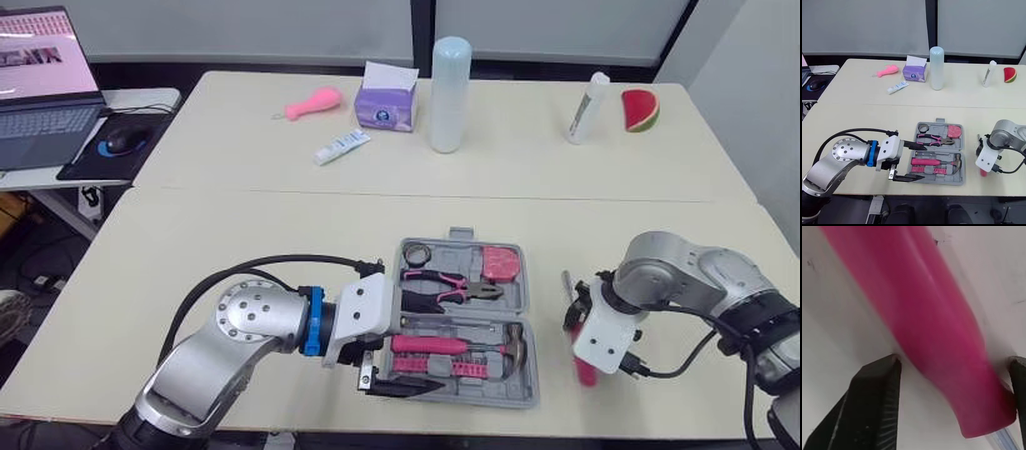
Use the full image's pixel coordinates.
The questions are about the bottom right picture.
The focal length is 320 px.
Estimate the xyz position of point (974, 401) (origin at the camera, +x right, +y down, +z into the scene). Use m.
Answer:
(0.018, 0.019, 0.095)

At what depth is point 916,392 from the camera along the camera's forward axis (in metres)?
0.099

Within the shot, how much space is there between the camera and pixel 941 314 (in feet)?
0.278

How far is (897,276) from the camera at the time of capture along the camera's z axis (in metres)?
0.079

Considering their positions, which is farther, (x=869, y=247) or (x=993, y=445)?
(x=993, y=445)

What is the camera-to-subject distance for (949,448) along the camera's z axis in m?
0.108

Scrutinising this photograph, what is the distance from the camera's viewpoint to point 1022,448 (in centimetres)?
10.9

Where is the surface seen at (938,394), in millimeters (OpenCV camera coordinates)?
(8, 17, 99)

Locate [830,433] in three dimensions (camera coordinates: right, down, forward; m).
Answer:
(-0.017, 0.020, 0.068)

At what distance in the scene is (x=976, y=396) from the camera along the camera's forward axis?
9.4 centimetres

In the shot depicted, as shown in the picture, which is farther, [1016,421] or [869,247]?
[1016,421]

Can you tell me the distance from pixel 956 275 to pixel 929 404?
0.040 meters

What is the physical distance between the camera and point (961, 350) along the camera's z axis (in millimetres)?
90

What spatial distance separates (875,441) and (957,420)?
45 mm

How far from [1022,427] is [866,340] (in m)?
0.054

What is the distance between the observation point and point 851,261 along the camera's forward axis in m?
0.081

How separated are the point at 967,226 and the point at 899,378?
0.149 feet

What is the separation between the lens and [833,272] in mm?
84

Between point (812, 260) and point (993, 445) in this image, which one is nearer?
point (812, 260)

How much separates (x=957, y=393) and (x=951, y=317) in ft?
0.075
